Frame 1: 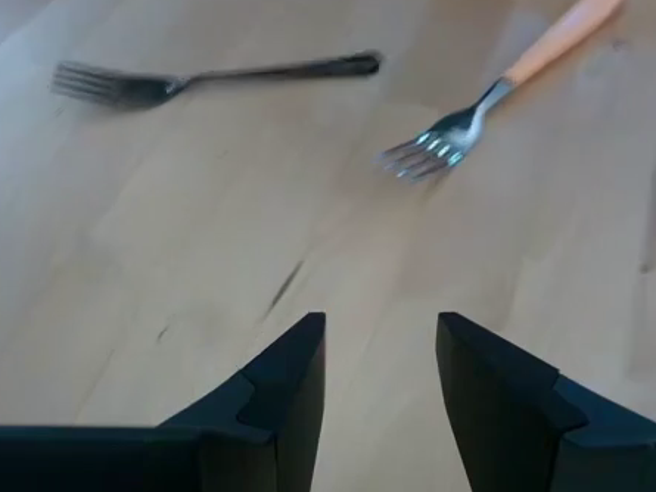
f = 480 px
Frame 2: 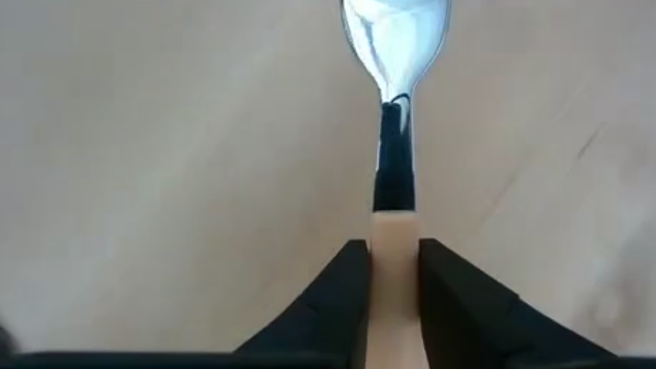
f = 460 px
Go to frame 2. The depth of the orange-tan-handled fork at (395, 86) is 10.2 cm.
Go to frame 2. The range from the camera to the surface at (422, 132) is 16.2 cm.
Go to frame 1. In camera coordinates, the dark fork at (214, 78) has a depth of 26.7 cm.
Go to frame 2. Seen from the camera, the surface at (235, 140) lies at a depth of 16.1 cm.
